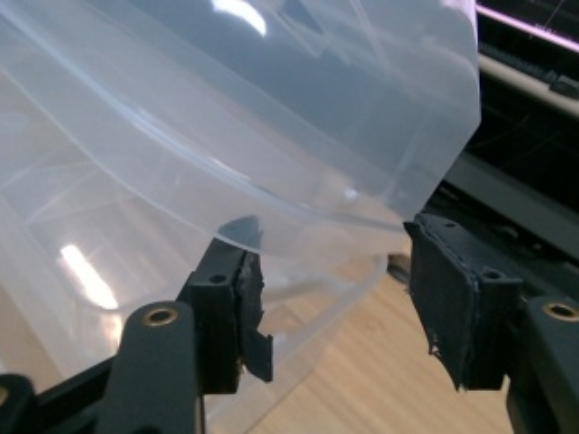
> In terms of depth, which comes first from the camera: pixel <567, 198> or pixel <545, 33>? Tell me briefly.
Closer: pixel <545, 33>
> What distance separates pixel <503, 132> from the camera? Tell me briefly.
Roughly 164cm from the viewpoint.
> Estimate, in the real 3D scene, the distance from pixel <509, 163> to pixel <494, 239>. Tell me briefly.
They're about 37cm apart.
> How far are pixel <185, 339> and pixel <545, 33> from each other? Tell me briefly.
The distance is about 161cm.
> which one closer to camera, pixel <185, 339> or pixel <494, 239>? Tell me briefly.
Pixel <185, 339> sits closer.
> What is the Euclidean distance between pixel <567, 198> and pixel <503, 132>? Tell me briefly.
roughly 38cm
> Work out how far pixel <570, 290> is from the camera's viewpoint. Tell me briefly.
166cm from the camera.
